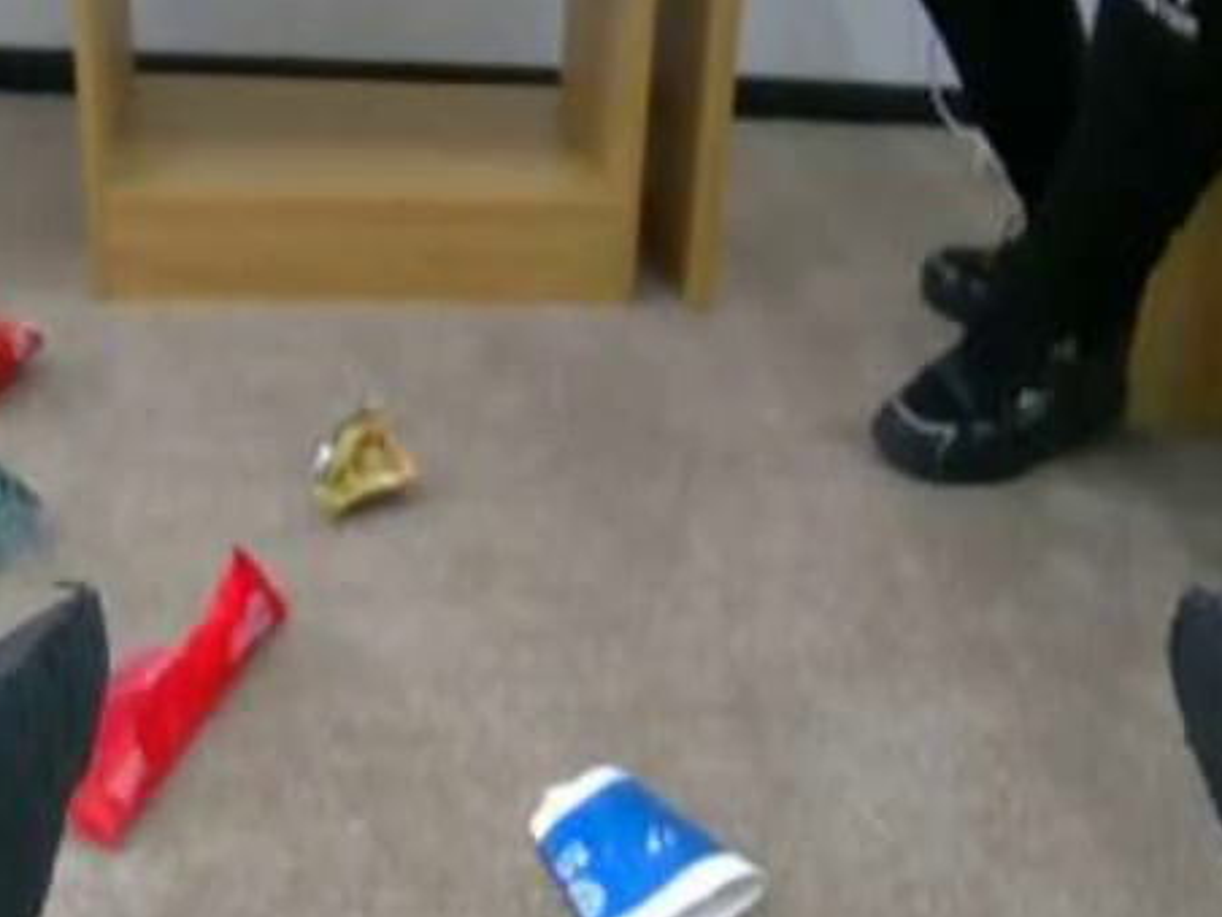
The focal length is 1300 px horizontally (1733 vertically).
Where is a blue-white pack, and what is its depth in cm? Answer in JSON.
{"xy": [644, 872], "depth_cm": 76.7}
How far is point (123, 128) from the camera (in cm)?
142.9
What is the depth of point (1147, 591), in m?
1.099
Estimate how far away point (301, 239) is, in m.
1.352
